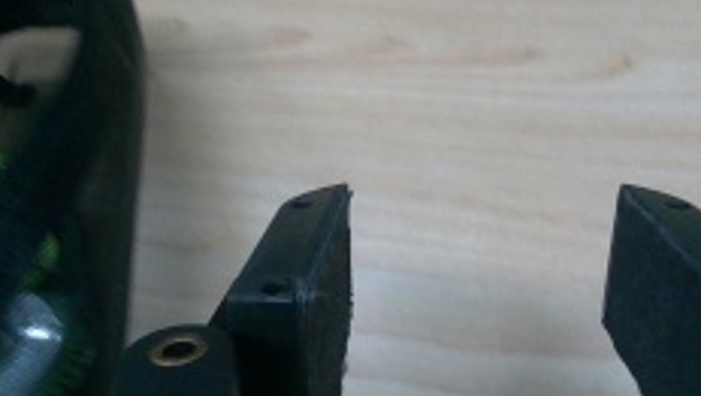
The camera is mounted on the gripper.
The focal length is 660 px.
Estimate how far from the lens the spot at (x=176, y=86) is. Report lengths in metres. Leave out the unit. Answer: 0.243
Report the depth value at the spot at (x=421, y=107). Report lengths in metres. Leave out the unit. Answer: 0.219
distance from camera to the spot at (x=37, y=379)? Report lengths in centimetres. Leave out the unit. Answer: 10.0
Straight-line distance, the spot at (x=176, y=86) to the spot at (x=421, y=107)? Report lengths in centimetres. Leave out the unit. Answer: 8.9
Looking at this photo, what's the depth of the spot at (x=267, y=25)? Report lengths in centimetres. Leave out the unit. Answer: 25.6
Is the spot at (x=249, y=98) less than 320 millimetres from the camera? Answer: yes
